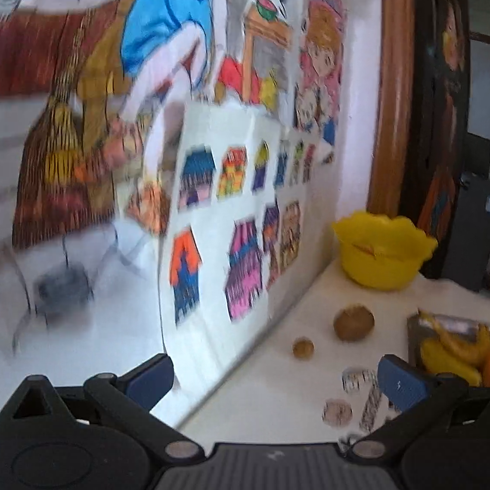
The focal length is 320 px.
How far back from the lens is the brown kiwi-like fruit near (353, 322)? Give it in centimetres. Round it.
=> Somewhere near 45 centimetres.
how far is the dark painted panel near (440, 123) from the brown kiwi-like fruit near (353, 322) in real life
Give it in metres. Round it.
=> Best guess: 0.90 metres.
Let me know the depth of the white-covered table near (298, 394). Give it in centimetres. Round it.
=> Maybe 36 centimetres.
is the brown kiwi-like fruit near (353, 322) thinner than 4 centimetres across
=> No.
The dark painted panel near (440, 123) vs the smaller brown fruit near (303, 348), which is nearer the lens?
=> Should be the smaller brown fruit.
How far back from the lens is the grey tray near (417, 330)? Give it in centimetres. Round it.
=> It's roughly 50 centimetres from the lens.
